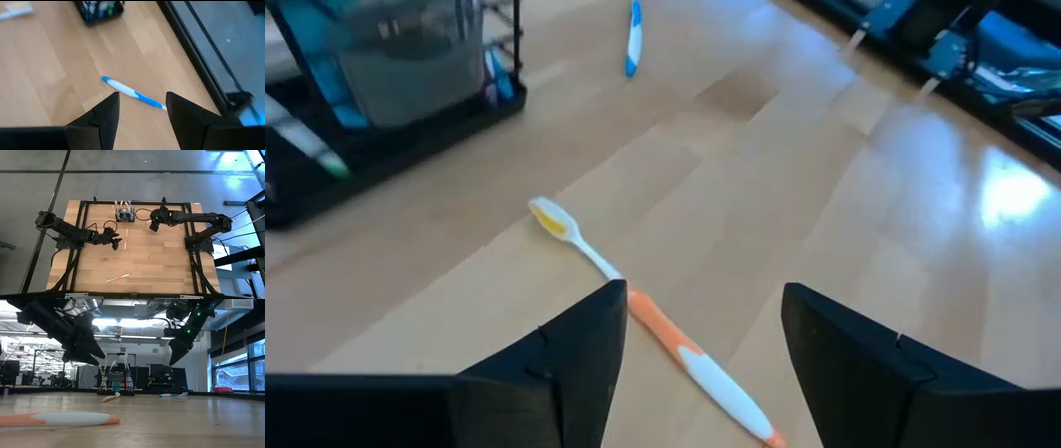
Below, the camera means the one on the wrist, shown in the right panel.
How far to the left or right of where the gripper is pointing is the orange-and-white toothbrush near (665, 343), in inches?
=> 0.4 in left
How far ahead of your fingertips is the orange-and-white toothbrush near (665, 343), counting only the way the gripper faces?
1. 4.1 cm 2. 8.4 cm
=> 2
